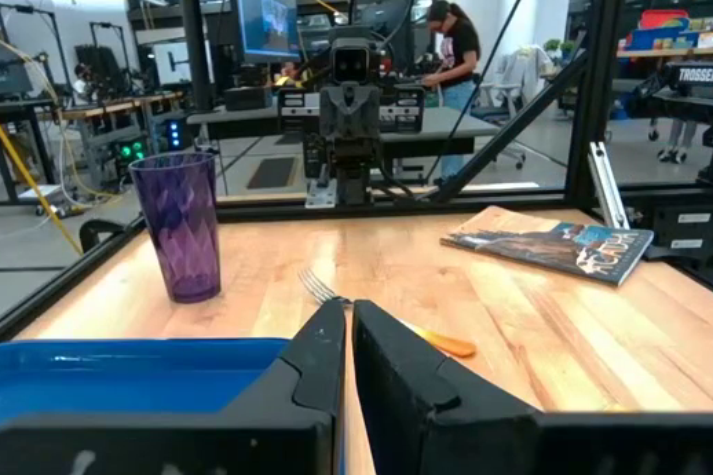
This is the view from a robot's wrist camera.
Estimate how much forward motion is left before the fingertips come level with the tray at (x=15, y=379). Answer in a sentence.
The tray at (x=15, y=379) is 24.2 cm ahead.
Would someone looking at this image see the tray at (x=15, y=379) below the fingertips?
Yes.
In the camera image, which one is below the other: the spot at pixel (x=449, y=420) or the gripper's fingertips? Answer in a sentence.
The spot at pixel (x=449, y=420) appears below the gripper's fingertips in the camera image.
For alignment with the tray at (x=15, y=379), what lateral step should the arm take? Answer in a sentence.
It's 27.8 cm to the left.
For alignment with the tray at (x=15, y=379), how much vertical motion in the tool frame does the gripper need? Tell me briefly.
Target offset 19.2 cm down.
